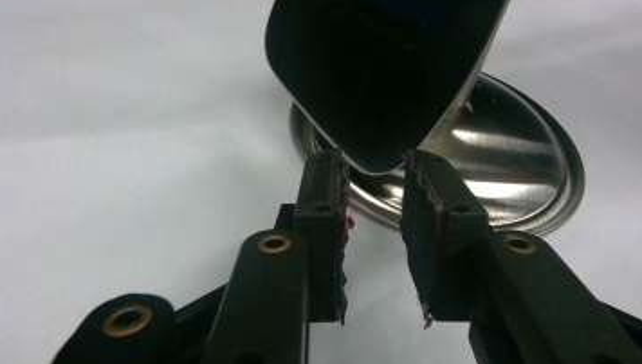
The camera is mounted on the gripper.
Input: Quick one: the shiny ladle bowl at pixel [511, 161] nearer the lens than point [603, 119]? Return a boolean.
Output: True
